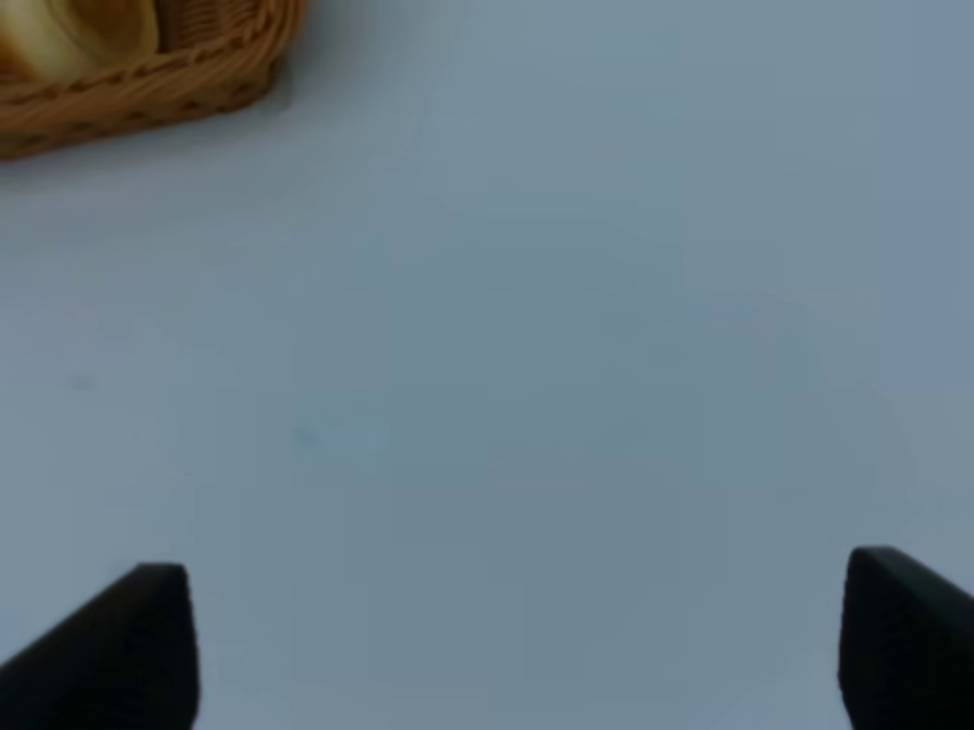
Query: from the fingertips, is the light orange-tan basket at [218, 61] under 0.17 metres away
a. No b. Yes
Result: a
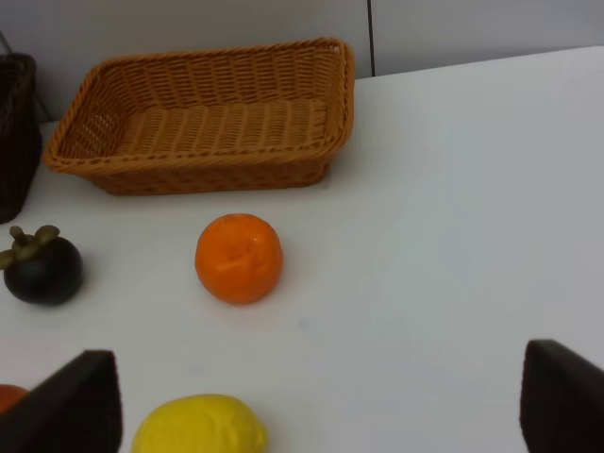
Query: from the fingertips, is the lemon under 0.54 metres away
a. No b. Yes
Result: b
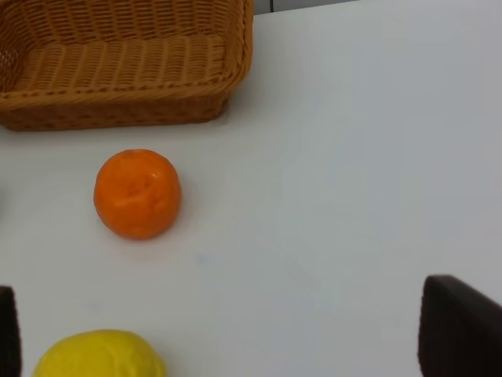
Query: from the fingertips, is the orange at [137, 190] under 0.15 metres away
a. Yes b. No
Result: b
